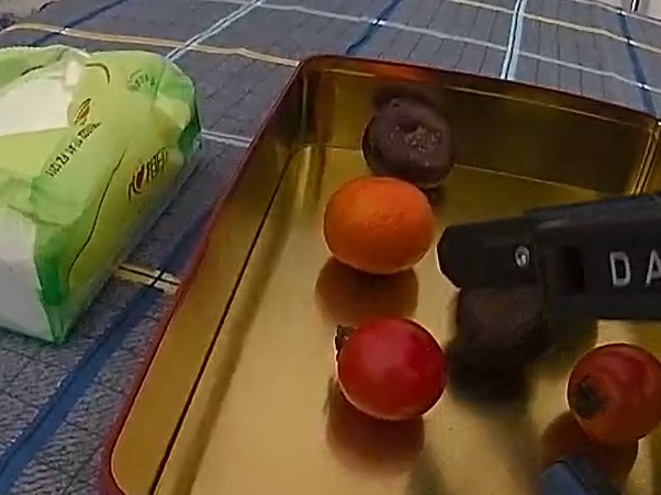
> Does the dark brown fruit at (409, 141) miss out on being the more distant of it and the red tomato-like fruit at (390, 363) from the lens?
No.
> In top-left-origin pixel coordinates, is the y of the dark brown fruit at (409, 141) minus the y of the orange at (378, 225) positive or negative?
Negative.
